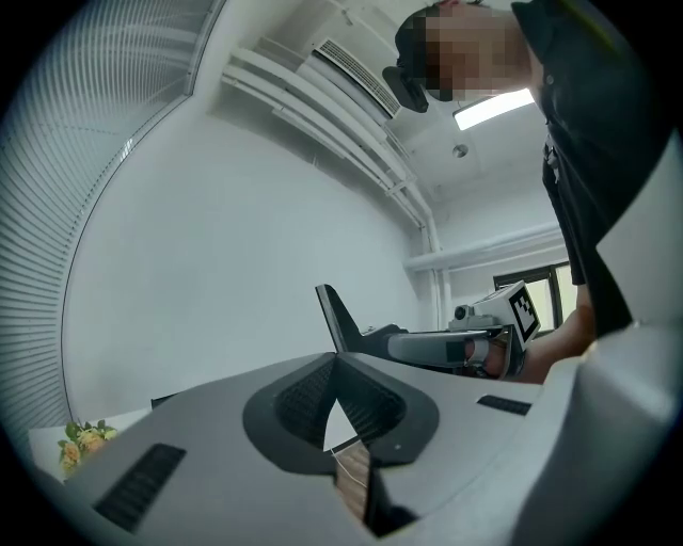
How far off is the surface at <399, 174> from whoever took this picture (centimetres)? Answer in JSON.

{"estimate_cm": 156.8}

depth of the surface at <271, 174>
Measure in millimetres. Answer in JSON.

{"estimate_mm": 1083}

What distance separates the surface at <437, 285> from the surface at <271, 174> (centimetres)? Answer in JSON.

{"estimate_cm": 233.1}

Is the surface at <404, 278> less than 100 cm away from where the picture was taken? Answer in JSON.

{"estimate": false}

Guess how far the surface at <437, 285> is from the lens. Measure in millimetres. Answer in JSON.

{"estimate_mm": 2067}

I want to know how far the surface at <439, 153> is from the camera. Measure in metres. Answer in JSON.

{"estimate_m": 1.664}

